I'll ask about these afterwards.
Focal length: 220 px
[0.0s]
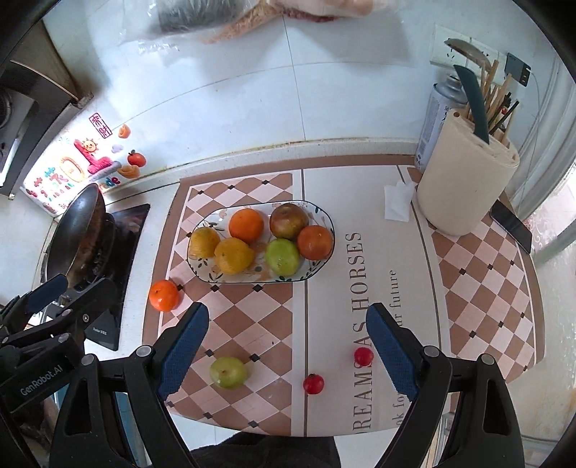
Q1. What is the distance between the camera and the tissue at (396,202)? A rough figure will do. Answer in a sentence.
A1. From the viewpoint of this photo, the tissue at (396,202) is 38 cm away.

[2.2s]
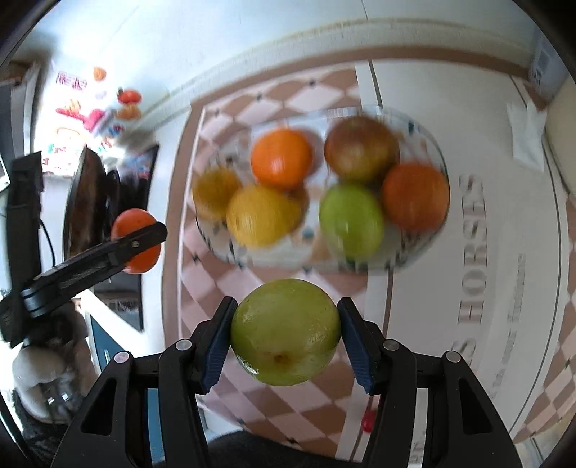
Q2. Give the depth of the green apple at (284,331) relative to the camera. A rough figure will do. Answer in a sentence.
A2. The distance between the camera and the green apple at (284,331) comes out to 9 cm.

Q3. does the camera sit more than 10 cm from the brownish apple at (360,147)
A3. yes

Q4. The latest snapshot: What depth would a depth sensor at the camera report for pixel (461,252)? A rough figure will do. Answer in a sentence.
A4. Looking through the camera, pixel (461,252) is about 16 cm away.

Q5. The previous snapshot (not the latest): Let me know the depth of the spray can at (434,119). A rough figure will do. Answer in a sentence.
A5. Looking through the camera, the spray can at (434,119) is about 30 cm away.

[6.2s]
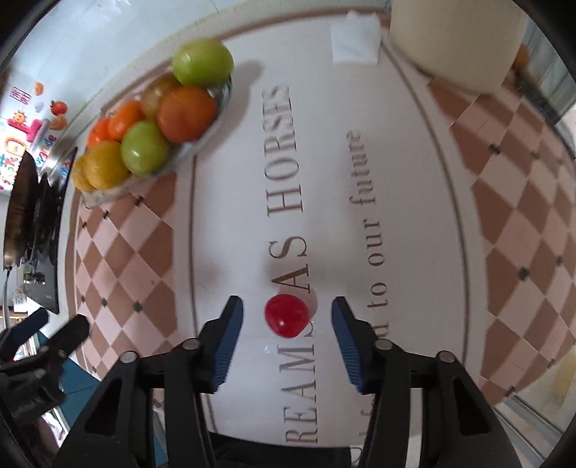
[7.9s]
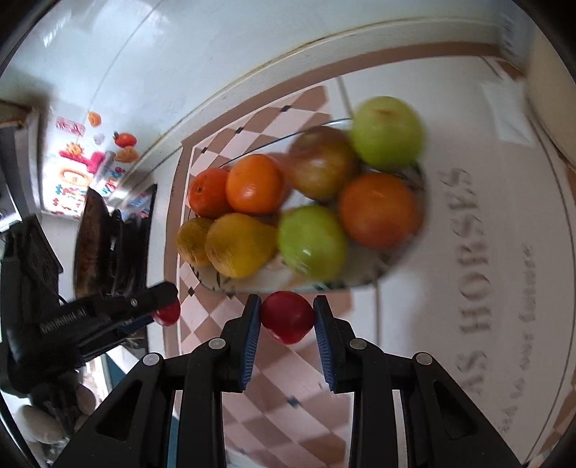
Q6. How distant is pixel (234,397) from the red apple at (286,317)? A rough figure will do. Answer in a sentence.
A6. The real-world distance between the red apple at (286,317) and pixel (234,397) is approximately 21 cm.

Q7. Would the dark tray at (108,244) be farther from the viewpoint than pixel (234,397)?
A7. yes

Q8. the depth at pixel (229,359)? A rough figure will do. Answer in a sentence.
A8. From the lens, pixel (229,359) is about 7 cm away.

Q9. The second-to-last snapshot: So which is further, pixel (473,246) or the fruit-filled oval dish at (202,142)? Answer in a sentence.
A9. Between pixel (473,246) and the fruit-filled oval dish at (202,142), the greater distance from the camera belongs to the fruit-filled oval dish at (202,142).

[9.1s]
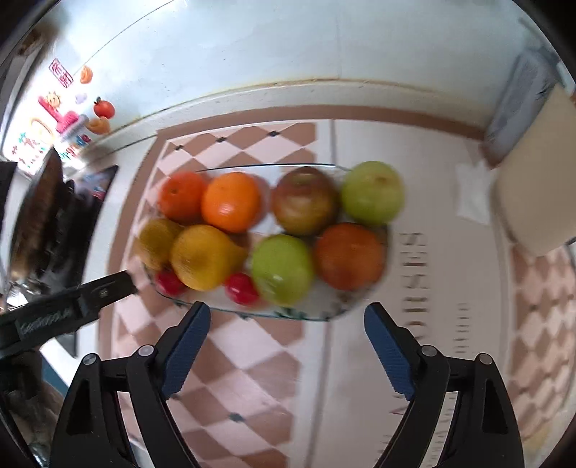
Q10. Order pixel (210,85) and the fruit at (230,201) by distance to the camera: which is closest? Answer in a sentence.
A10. In this photo, of pixel (210,85) and the fruit at (230,201), the one closer to the camera is the fruit at (230,201).

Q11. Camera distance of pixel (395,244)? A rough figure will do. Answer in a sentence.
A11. Looking through the camera, pixel (395,244) is about 21 cm away.

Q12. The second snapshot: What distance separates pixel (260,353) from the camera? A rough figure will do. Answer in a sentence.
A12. From the lens, pixel (260,353) is about 9 cm away.

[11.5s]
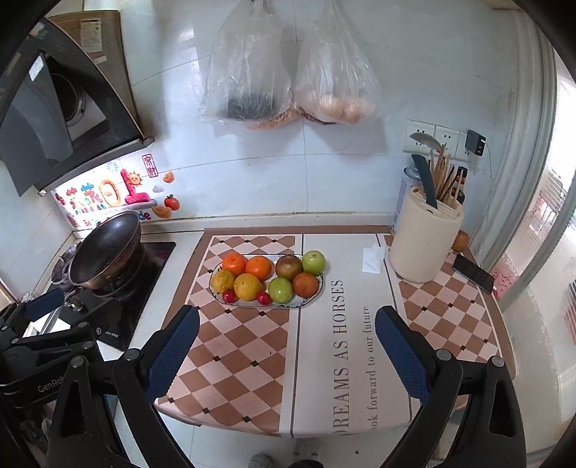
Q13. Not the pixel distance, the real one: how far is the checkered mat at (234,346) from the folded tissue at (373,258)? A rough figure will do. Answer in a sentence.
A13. The checkered mat at (234,346) and the folded tissue at (373,258) are 39 cm apart.

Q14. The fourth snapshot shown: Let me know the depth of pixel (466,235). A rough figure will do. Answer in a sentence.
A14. The distance from the camera to pixel (466,235) is 14 cm.

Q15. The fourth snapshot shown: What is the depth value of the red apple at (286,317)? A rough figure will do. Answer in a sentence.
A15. From where the picture was taken, the red apple at (286,317) is about 11 cm away.

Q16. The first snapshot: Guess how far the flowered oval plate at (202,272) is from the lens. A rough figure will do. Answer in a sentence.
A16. Relative to the camera, the flowered oval plate at (202,272) sits at a depth of 39 cm.

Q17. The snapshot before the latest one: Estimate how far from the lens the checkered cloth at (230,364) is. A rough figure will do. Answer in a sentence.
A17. Seen from the camera, the checkered cloth at (230,364) lies at a depth of 20 cm.

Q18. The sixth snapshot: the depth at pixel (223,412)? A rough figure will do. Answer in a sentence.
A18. Measured from the camera, pixel (223,412) is 32 cm away.

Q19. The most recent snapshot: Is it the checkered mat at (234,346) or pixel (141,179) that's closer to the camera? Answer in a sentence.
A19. The nearer to the camera, of the checkered mat at (234,346) and pixel (141,179), is the checkered mat at (234,346).

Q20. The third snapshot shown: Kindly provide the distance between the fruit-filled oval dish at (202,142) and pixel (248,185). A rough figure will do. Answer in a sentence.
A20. The fruit-filled oval dish at (202,142) and pixel (248,185) are 6 cm apart.

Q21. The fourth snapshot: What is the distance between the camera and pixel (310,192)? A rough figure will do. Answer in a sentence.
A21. Relative to the camera, pixel (310,192) sits at a depth of 17 cm.

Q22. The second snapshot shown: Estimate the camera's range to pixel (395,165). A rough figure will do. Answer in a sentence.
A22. From where the picture was taken, pixel (395,165) is about 14 cm away.

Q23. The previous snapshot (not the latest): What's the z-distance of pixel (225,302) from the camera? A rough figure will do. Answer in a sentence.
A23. Measured from the camera, pixel (225,302) is 20 cm away.

